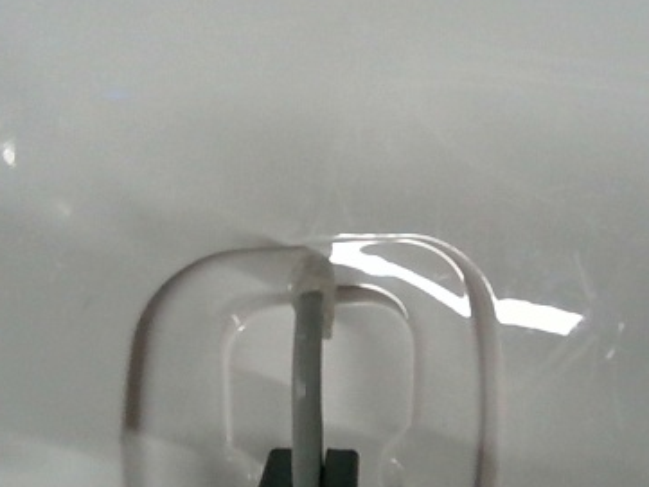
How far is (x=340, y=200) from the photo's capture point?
0.157 meters

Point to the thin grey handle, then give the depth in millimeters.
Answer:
(306, 387), 139 millimeters

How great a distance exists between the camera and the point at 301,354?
14.1 centimetres

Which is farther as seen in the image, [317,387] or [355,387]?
[355,387]

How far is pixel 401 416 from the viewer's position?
17.7cm

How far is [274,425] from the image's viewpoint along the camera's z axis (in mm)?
166

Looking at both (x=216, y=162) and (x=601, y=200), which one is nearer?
(x=216, y=162)

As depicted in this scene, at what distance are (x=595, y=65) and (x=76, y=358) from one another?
0.142 metres

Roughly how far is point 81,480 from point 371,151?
0.332 ft

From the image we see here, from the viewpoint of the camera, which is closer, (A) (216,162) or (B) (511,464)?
(A) (216,162)

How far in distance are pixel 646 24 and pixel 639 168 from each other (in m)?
0.037

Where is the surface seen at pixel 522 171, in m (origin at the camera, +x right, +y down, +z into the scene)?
(0.049, -0.018, 0.169)

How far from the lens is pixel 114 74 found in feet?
0.475

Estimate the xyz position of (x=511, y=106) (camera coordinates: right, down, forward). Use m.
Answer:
(0.045, -0.032, 0.164)

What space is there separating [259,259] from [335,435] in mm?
51

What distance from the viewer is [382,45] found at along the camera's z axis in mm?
153

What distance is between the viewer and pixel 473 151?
0.535 ft

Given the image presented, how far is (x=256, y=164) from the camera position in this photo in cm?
15.3
